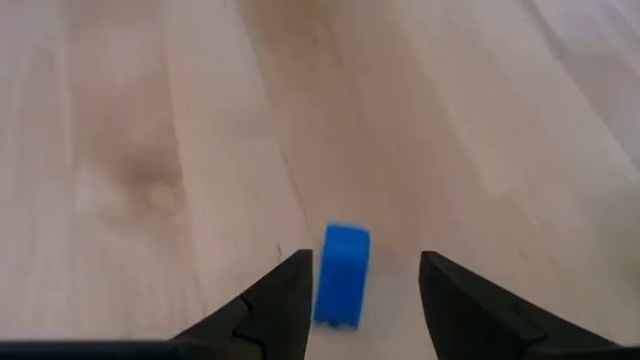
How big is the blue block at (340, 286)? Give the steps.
Real size ≈ 3.6 cm
Endpoints: (335, 324), (349, 227)
Size in the image = √((349 − 335)² + (324 − 227)²) = 98 px
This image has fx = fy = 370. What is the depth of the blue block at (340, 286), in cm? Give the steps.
Distance from the camera = focal length × real size ÷ size in the image = 370 × 3.6 ÷ 98 = 13.6 cm
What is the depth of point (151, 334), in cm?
13.5
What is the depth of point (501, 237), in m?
0.17
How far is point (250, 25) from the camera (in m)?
0.21
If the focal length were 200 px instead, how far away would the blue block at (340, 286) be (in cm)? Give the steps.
Distance from the camera = focal length × real size ÷ size in the image = 200 × 3.6 ÷ 98 = 7.3 cm
